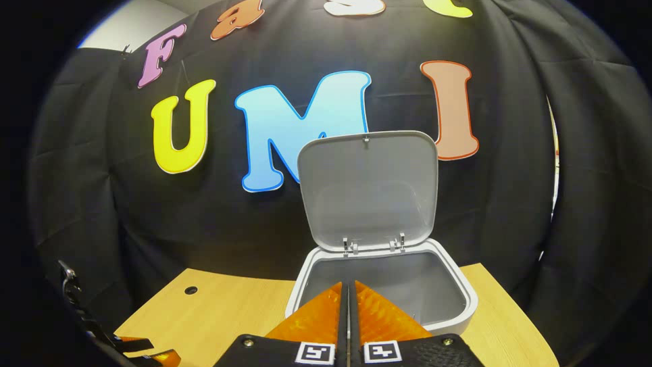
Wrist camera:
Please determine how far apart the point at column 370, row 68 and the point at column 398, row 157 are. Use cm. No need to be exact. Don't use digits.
Thirty-five centimetres
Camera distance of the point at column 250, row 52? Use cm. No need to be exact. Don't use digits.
Fifty-one centimetres
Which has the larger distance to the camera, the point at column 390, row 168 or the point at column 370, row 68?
The point at column 370, row 68
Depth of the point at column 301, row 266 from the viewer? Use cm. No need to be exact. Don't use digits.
Sixty centimetres
